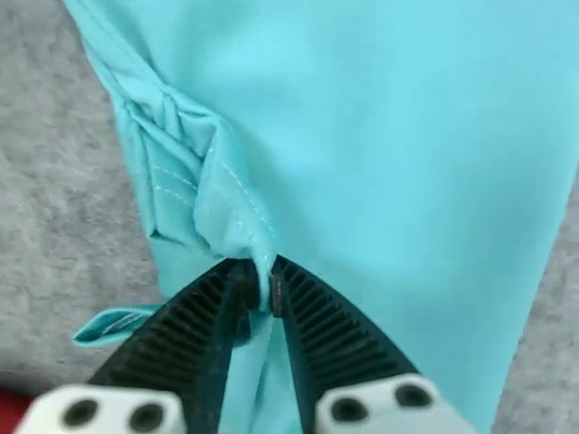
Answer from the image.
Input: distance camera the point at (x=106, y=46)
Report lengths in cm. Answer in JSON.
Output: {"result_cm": 12.1}
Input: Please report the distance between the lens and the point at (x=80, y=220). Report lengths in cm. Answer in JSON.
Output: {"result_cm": 15.7}
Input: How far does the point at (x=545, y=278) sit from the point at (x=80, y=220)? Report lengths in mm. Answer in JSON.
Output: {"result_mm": 170}
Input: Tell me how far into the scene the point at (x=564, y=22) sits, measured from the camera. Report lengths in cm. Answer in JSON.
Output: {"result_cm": 10.7}
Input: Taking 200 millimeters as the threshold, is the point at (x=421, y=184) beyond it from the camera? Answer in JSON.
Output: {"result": false}
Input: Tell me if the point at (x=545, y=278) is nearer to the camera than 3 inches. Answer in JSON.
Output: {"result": false}
